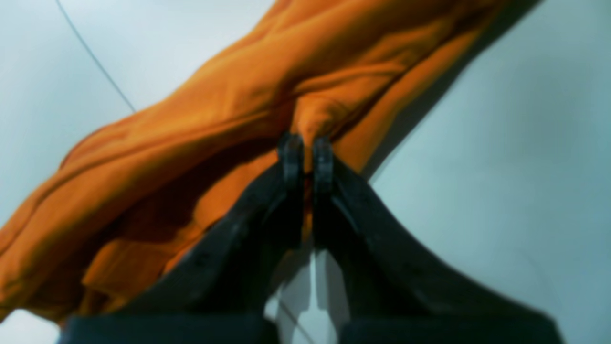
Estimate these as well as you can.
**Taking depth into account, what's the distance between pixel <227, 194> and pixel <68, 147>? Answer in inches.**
Just about 5.6in.

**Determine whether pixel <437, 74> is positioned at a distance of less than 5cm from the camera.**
nope

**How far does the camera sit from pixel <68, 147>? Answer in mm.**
Approximately 184mm.

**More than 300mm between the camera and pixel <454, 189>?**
nope

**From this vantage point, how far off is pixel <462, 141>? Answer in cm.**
About 13.6cm.

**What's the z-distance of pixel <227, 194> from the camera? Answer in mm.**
Maybe 135mm.

